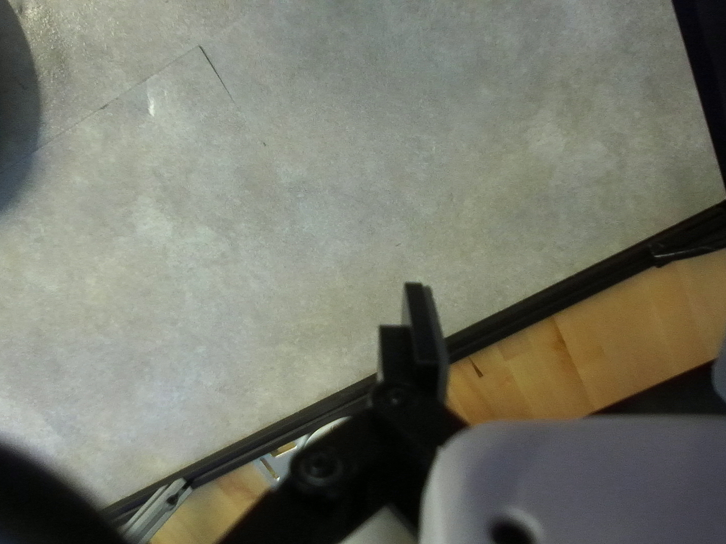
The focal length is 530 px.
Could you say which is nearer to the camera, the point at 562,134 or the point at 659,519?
the point at 659,519

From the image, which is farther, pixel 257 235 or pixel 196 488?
pixel 196 488

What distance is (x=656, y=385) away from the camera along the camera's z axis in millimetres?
515

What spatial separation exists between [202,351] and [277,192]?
15.8 cm

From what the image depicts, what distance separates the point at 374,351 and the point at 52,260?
0.906 feet

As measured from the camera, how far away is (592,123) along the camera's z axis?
16.14 inches

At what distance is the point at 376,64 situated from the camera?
38.0 centimetres

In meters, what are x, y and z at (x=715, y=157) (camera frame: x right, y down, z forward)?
(0.274, -0.090, 0.428)

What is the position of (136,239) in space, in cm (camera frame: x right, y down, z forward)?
(-18.0, -2.6, 41.5)

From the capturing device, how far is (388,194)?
1.370 ft

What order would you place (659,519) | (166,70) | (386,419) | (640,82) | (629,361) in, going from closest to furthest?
1. (659,519)
2. (386,419)
3. (166,70)
4. (640,82)
5. (629,361)

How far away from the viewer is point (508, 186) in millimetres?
423

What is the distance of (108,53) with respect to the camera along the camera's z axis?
1.187 feet

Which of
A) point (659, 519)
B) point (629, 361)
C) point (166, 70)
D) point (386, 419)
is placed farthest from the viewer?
point (629, 361)

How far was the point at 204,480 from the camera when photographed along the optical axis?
50.0 cm

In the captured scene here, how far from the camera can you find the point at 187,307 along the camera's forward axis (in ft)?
1.446

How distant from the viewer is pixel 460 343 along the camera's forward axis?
46.7 cm

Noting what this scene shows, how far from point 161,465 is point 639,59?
530 millimetres

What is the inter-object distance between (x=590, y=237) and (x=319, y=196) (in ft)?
0.738

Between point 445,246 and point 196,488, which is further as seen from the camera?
point 196,488

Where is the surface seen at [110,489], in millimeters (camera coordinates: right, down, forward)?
(-246, 212, 510)

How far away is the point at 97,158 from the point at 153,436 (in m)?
0.259

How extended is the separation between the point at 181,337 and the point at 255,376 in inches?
2.88
